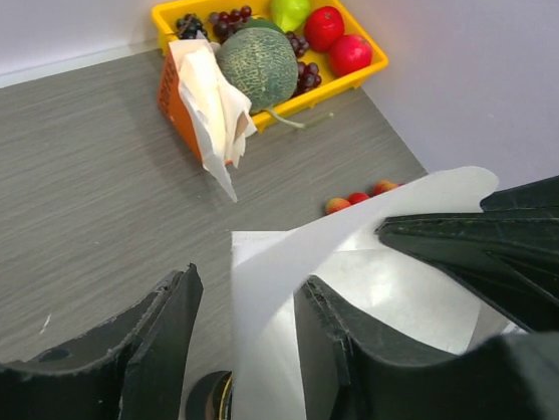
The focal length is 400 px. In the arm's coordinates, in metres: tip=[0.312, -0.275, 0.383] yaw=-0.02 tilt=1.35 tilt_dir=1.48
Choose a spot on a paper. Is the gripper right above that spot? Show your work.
Paper: at (271, 266)
Where the gripper would land: (244, 282)
Gap right in the picture ≈ 0.005 m
Gap up in the picture ≈ 0.001 m
Picture right, in the arm's axes = (cos(yaw), sin(yaw)) = (cos(-0.02), sin(-0.02)) = (1.000, -0.020)
Picture up, in the arm's axes = (-sin(yaw), cos(yaw)) = (0.020, 1.000)
Move = gap right · picture right + gap up · picture up = 0.005 · (1.000, -0.020) + 0.001 · (0.020, 1.000) = (0.005, 0.001) m
Goal = tip + move = (0.312, -0.275) + (0.005, 0.001) = (0.317, -0.274) m
Length of the move = √(0.005² + 0.001²) = 0.005 m
Lined up (within 0.02 m)? 0.005 < 0.02, so yes
